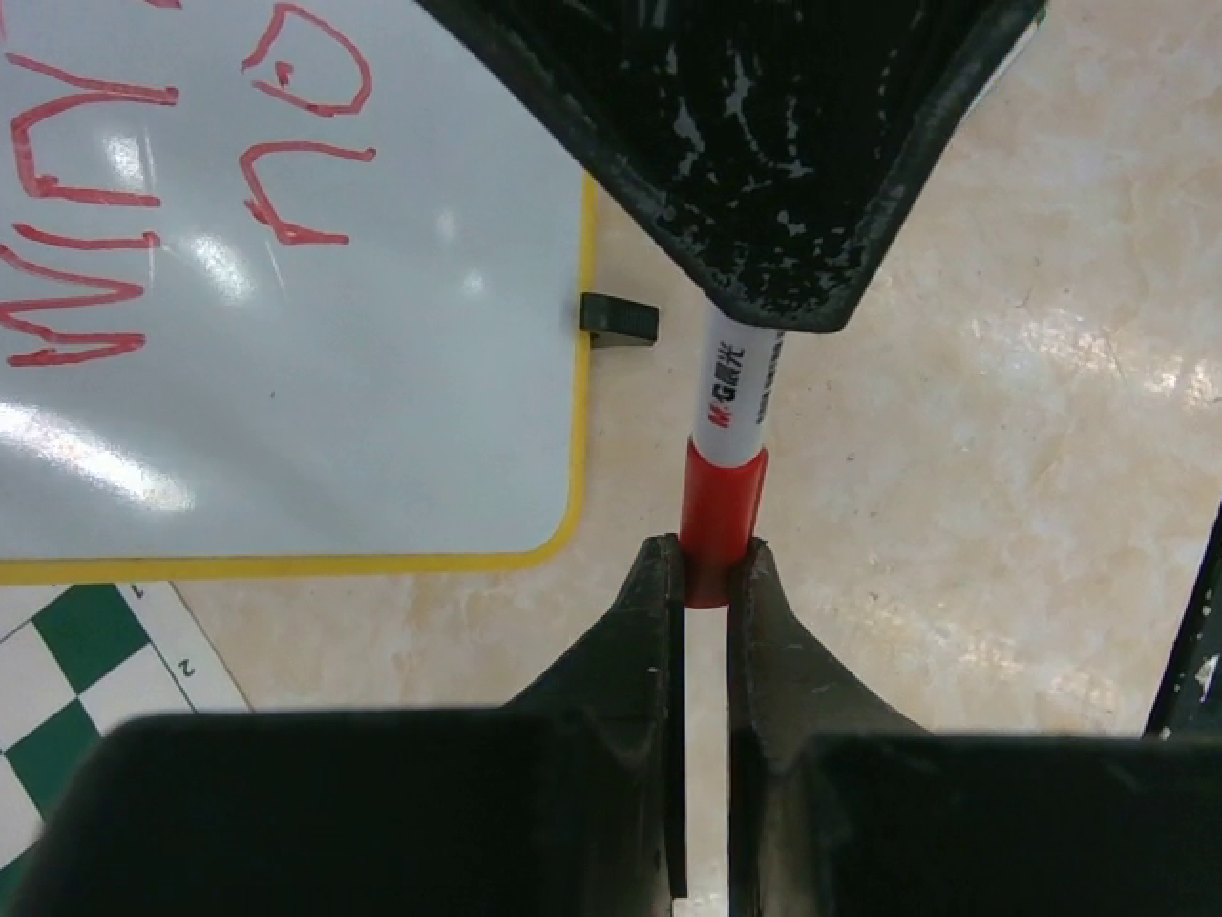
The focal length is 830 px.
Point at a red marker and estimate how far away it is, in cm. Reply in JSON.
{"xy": [724, 478], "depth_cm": 11.8}
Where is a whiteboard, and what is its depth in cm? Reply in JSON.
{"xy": [235, 348], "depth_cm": 22.2}
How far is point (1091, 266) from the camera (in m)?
0.31
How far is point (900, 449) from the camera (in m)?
0.31
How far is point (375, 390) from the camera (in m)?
0.25
